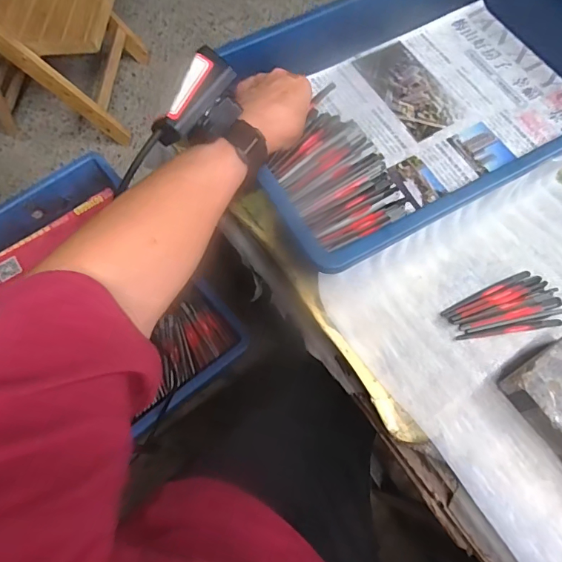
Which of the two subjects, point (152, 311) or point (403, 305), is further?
point (403, 305)

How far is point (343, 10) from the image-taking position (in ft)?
1.705

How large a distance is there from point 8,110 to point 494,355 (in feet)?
4.254

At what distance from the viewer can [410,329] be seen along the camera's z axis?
416mm

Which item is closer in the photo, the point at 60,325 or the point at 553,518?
the point at 60,325

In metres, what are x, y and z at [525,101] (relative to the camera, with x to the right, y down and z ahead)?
(0.295, -0.214, 0.523)

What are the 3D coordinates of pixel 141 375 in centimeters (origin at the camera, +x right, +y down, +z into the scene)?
(-8.1, 5.6, 25.1)

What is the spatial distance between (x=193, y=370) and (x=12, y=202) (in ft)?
1.273

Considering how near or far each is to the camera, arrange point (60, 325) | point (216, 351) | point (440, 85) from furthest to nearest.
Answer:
point (216, 351) > point (440, 85) > point (60, 325)

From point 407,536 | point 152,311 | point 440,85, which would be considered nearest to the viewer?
point 152,311

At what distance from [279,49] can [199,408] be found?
0.633 metres

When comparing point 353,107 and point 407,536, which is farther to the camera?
point 407,536

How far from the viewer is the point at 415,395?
1.259 feet

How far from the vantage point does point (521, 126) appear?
50.8 cm

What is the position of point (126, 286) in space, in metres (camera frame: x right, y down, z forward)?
(-0.094, 0.004, 0.267)

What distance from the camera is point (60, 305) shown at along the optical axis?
223 mm

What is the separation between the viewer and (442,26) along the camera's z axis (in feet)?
1.908

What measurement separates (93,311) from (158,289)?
5.9 cm

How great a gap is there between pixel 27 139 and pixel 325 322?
1174 mm

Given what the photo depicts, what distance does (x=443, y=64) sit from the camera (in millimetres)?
543

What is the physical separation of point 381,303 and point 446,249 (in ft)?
0.308

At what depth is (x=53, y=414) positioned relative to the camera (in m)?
0.182

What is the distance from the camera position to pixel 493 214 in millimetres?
459
